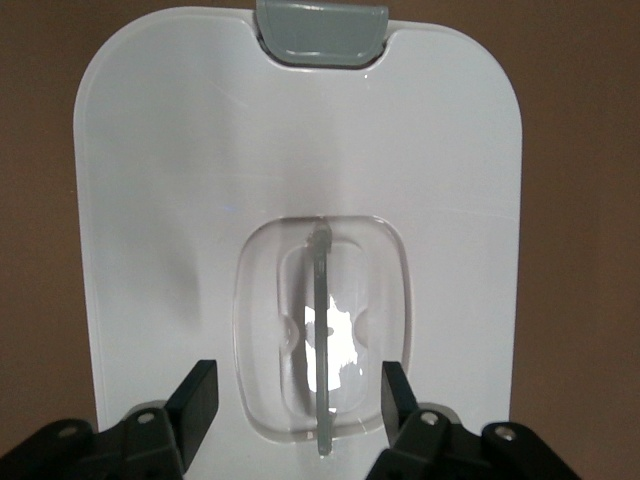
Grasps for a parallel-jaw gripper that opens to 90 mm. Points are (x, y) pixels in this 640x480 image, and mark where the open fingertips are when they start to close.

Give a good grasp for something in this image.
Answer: [[292, 404], [348, 402]]

